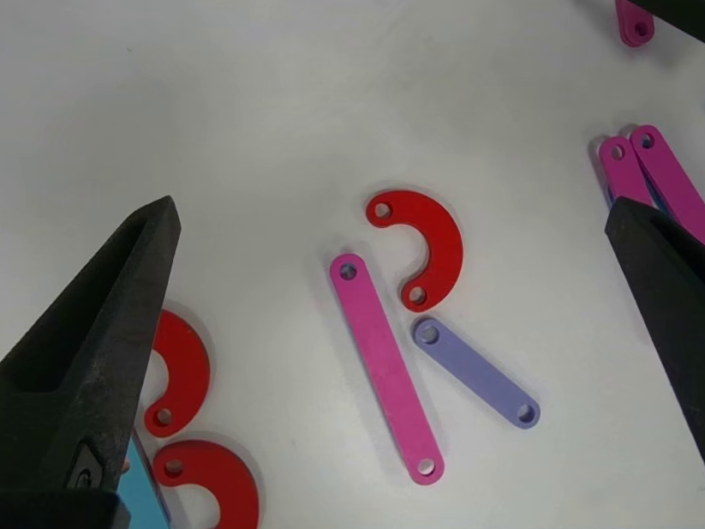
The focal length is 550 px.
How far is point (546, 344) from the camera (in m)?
0.319
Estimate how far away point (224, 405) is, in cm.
29.6
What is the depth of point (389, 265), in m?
0.311
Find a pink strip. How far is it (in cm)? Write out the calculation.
Location: (377, 345)
Opposite edges: (341, 256), (431, 483)
Span in pixels = √((431 − 341)² + (483 − 256)²) = 244 px
True span ≈ 13.1 cm
Distance = focal length × true span ÷ span in pixels = 550 × 13.1 ÷ 244 = 29.5 cm
